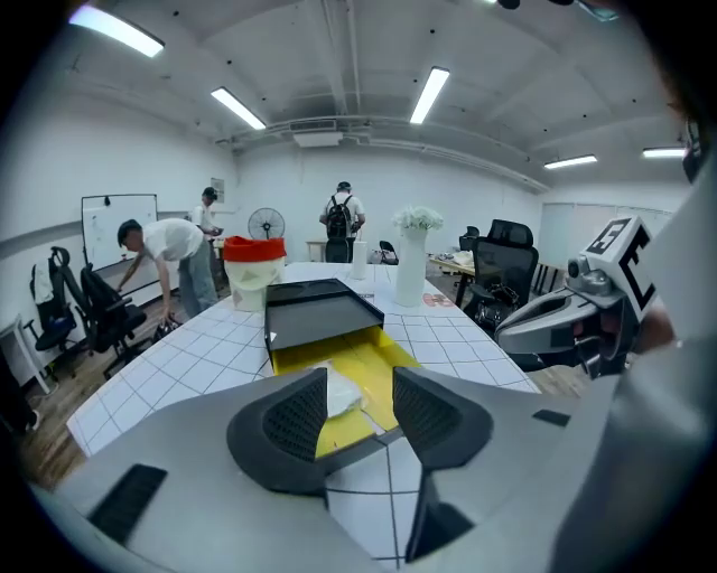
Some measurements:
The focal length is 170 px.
What's the z-distance of the surface at (337, 166) from the camera (cm)?
332.4 cm.
Of the surface at (273, 282) and the surface at (329, 406), which has the smaller depth?
The surface at (329, 406).
Compute the norm of the vector from the surface at (329, 406) to the surface at (273, 282). Use cm.
37.5 cm.
Give the depth of the surface at (347, 229) relative to the camera. Use cm.
206.2 cm.
